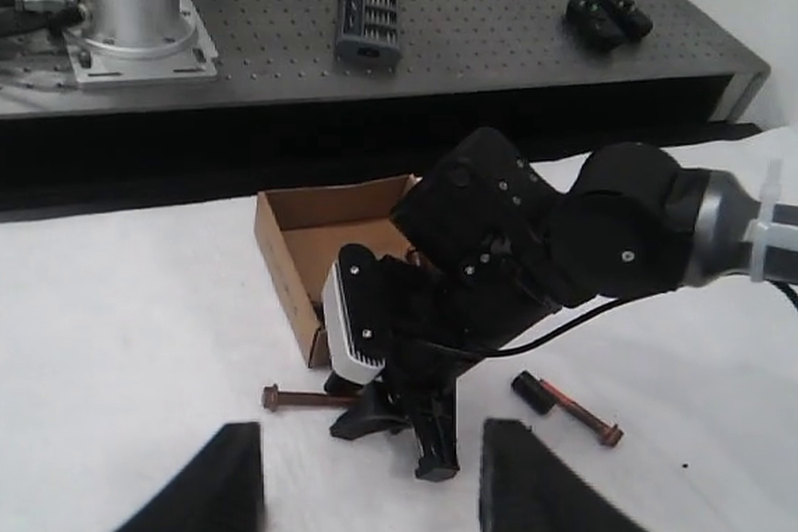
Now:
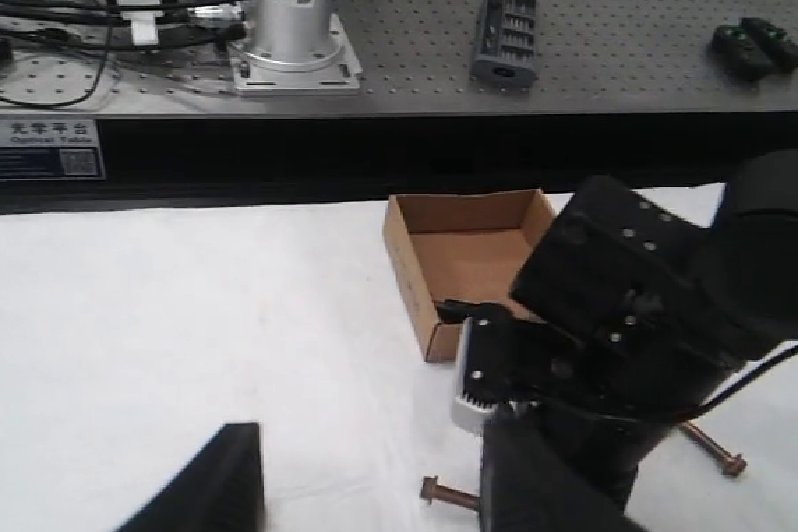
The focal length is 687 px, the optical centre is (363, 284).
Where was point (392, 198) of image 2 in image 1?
[261, 195]
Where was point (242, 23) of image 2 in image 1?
[77, 5]
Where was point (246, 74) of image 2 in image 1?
[87, 64]
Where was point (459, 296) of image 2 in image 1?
hidden
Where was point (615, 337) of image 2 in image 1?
moved
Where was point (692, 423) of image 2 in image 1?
[571, 399]
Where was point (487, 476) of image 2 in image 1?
on the gripper
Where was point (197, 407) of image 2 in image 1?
[57, 446]
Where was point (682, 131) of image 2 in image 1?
[544, 106]
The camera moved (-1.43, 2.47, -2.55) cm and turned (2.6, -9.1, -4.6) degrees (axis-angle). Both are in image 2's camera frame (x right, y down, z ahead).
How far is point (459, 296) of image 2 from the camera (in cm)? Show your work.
In image 1: hidden, so can't triangulate
Depth ≈ 60.8 cm
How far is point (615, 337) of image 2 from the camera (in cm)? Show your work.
In image 1: it moved, so can't triangulate
Depth ≈ 33.7 cm
